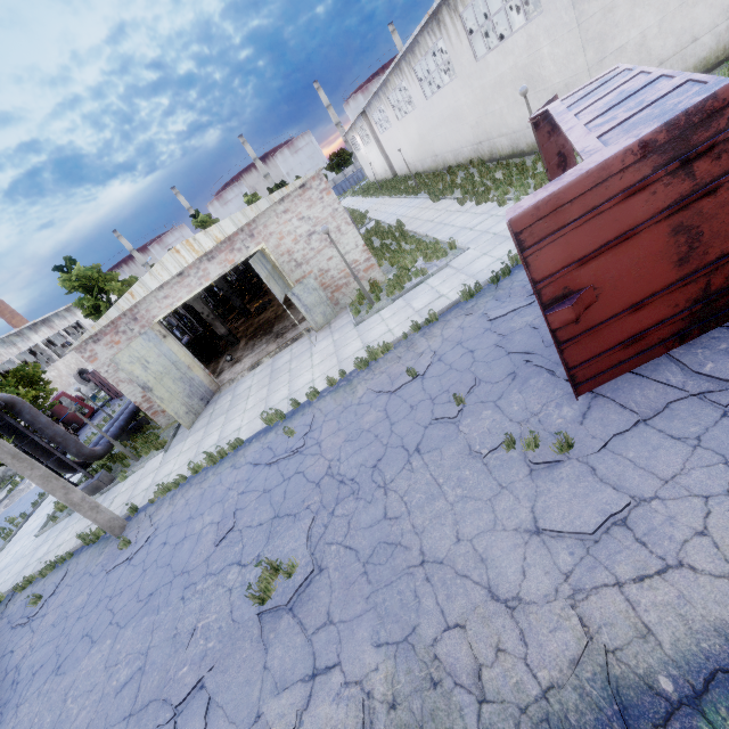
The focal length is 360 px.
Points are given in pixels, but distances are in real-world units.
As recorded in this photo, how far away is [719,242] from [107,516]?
15060 millimetres

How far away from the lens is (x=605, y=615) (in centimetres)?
364

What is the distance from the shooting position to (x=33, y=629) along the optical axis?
9.60 m

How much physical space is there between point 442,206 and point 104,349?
59.8 feet

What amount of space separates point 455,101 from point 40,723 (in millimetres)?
29627

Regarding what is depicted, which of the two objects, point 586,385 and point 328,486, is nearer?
point 586,385

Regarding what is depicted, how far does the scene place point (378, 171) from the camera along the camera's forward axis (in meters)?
50.5

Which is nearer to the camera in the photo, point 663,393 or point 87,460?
point 663,393

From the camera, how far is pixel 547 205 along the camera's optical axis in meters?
4.34

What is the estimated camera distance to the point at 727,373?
185 inches

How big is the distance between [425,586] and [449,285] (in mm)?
9108

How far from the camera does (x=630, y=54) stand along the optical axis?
12891mm

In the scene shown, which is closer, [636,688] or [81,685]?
[636,688]

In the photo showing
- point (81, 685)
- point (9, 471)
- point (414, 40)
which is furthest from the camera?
point (9, 471)

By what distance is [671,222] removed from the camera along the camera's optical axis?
457 centimetres

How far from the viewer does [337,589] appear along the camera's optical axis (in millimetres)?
5527

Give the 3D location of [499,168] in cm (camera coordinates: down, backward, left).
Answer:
(-1052, -1952, -723)

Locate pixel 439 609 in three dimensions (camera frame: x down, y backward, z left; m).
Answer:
(3.05, -4.52, -0.93)

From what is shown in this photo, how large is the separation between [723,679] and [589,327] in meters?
3.81

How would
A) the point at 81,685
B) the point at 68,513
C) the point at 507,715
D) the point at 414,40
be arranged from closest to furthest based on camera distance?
the point at 507,715, the point at 81,685, the point at 68,513, the point at 414,40

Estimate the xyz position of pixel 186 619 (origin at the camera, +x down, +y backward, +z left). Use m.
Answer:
(4.76, -6.81, 3.33)

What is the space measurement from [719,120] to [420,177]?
30533 millimetres

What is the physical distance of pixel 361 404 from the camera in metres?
9.18
